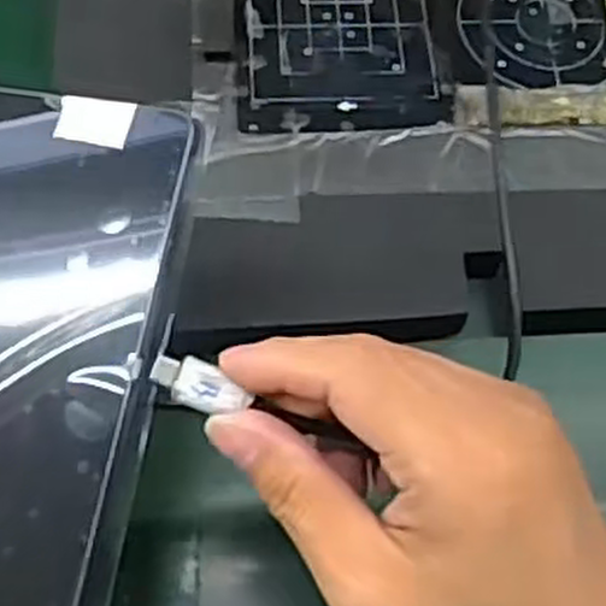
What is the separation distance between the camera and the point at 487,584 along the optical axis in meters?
0.252

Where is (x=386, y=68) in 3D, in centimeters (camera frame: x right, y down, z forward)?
(4.1, -11.6, 46.4)

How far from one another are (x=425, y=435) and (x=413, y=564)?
0.117 feet

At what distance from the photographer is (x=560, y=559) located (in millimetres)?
258

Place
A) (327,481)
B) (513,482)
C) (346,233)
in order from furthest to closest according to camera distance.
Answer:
(346,233) > (327,481) > (513,482)

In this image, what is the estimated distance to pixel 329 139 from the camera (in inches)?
17.57

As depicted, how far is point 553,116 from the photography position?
0.454 metres

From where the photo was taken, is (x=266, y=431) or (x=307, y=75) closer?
(x=266, y=431)

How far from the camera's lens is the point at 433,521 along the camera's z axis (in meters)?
0.255

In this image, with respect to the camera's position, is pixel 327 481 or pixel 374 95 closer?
pixel 327 481

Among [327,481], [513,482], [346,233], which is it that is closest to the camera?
[513,482]

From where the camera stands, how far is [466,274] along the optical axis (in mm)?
427

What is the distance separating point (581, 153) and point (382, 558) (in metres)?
0.253

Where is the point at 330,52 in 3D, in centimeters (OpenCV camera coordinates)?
(1.4, -12.4, 46.5)

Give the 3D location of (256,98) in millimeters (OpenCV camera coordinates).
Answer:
(-23, -98, 454)

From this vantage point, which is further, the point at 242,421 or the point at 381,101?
the point at 381,101

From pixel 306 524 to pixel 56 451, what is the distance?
0.077m

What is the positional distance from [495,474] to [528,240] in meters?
0.209

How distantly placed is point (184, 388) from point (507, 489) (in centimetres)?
9.8

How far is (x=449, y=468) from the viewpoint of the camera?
248 mm

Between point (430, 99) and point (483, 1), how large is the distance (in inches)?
2.72

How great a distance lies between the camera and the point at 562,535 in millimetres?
259

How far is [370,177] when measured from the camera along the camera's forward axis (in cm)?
44.1
